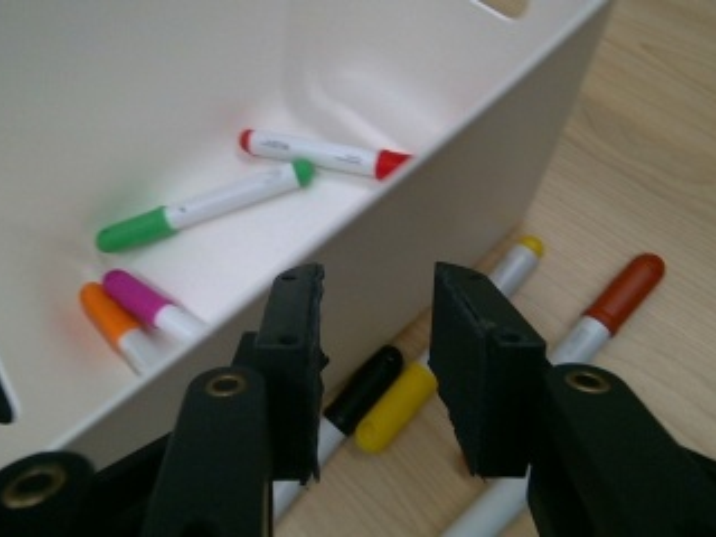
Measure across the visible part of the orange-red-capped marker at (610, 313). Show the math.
Actual size ≈ 1.6 cm
Opposite edges: (595, 300), (622, 323)
Size in the image = √((622 − 595)² + (323 − 300)²) = 35 px
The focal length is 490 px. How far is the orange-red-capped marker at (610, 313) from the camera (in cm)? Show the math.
Depth = focal length × actual size / size in the image = 490 × 1.6 / 35 = 22.4 cm
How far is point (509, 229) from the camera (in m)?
0.245
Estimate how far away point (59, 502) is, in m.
0.054
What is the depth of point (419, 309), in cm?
23.3
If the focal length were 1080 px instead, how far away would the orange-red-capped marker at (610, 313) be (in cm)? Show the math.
Depth = focal length × actual size / size in the image = 1080 × 1.6 / 35 = 49.4 cm
